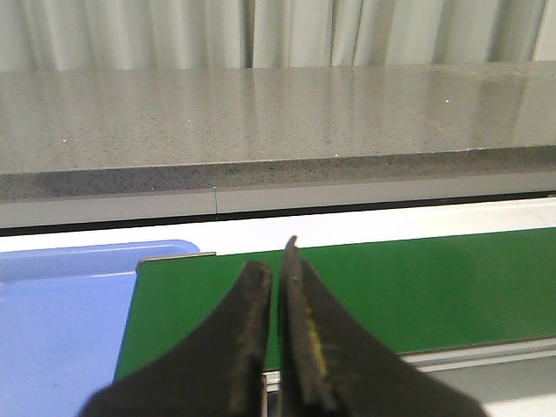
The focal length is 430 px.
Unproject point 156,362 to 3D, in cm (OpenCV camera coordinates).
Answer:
(-1.8, 2.2, 6.4)

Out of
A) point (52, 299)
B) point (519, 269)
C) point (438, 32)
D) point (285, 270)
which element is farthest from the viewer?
point (438, 32)

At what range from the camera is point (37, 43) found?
39.64 inches

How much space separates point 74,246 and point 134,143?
0.17m

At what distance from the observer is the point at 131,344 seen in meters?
0.35

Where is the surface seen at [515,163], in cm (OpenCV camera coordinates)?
(35.8, -6.8, 65.3)

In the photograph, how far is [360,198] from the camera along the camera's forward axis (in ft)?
2.11

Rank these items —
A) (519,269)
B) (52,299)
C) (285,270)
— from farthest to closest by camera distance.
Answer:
1. (52,299)
2. (519,269)
3. (285,270)

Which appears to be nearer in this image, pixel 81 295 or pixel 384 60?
pixel 81 295

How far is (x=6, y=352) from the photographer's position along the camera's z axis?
41.8 cm

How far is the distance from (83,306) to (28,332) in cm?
5.5

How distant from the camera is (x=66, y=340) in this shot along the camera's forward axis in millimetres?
434

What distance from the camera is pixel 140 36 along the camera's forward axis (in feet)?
3.27

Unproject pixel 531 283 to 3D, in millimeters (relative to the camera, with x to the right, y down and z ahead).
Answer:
(234, 69, 405)

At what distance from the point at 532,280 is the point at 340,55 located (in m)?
0.79

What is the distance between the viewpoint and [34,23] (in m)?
0.98

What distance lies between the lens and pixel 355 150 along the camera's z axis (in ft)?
2.04

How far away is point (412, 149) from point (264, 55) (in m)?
0.54

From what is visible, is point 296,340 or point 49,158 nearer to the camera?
point 296,340

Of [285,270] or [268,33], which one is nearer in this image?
[285,270]

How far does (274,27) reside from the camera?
1014mm

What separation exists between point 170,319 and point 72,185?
0.30m

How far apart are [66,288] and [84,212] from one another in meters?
0.14
